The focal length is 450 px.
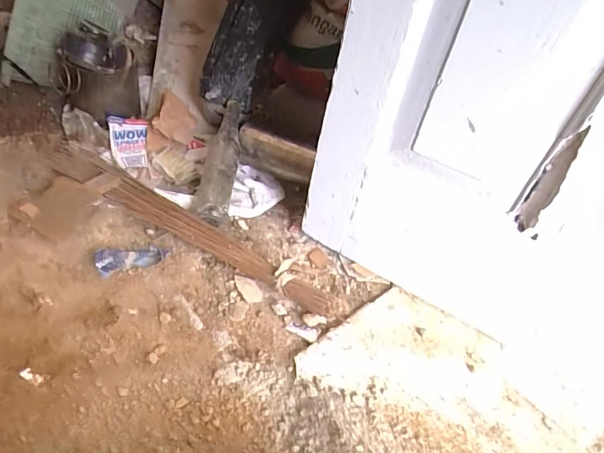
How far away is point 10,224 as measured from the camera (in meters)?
0.70

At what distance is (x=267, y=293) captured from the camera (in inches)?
27.28

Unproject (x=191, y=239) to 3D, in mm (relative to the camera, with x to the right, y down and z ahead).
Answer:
(-183, 21, 733)

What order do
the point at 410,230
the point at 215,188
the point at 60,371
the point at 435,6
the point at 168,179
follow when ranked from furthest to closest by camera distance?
the point at 168,179 → the point at 215,188 → the point at 410,230 → the point at 60,371 → the point at 435,6

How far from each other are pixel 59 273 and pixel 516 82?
2.202 feet

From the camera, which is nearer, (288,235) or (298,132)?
(288,235)

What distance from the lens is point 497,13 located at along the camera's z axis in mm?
453

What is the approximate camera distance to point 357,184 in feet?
2.16

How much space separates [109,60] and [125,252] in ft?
1.35

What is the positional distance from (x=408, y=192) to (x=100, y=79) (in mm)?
625

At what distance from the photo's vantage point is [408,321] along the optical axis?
678 millimetres

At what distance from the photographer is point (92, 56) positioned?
32.53 inches

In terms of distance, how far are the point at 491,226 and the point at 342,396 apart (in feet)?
0.93

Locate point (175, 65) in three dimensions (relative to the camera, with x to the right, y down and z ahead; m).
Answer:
(-0.306, -0.388, 1.071)

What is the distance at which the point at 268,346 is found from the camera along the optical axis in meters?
0.63

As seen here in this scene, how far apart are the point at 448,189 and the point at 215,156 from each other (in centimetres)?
40.2

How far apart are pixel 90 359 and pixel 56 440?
107mm

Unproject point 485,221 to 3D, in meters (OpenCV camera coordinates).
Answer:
(0.229, -0.006, 0.592)

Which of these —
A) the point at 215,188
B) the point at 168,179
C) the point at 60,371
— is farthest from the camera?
the point at 168,179

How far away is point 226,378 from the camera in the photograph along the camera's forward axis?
0.59 metres

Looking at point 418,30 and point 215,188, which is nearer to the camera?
point 418,30

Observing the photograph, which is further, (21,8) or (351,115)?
(21,8)

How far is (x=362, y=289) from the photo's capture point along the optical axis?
2.386 feet
